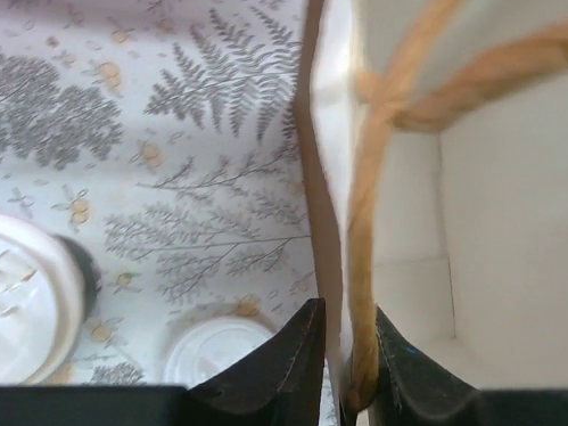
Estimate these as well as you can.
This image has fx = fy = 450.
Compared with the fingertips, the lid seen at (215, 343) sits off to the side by 99mm left.
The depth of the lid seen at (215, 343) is 337mm.
